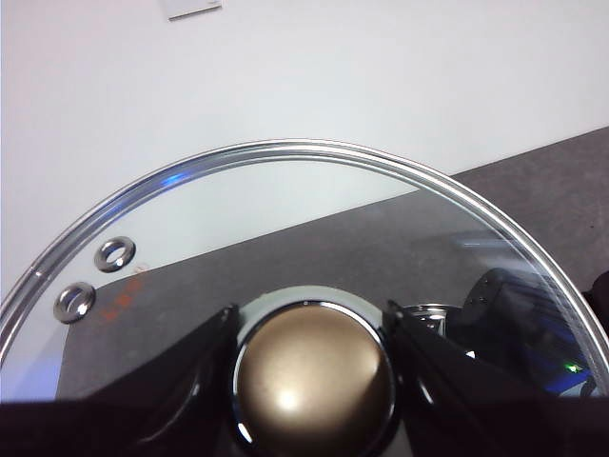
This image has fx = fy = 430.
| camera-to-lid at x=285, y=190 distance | 37.8 in. |
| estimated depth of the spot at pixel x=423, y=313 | 20.0 in. |
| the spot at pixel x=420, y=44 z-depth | 33.7 in. |
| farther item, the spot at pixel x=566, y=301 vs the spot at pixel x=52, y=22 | The spot at pixel x=52, y=22. |
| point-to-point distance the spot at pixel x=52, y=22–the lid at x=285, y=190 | 20.2 in. |
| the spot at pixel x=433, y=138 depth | 38.9 in. |
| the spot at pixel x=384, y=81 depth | 34.5 in. |
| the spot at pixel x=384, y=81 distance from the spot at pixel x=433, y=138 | 7.7 in. |
